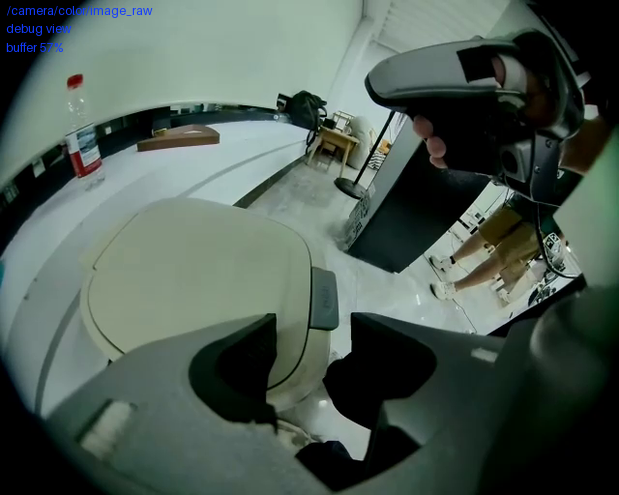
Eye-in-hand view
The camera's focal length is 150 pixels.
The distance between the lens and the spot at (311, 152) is sixty inches.
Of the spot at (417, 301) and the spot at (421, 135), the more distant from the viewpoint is the spot at (417, 301).
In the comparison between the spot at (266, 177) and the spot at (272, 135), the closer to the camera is the spot at (272, 135).
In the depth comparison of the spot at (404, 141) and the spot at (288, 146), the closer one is the spot at (404, 141).
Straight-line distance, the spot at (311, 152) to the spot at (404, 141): forty-nine inches.
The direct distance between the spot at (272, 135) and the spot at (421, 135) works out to thirty-two inches.
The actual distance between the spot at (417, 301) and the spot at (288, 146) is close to fifty-four inches.
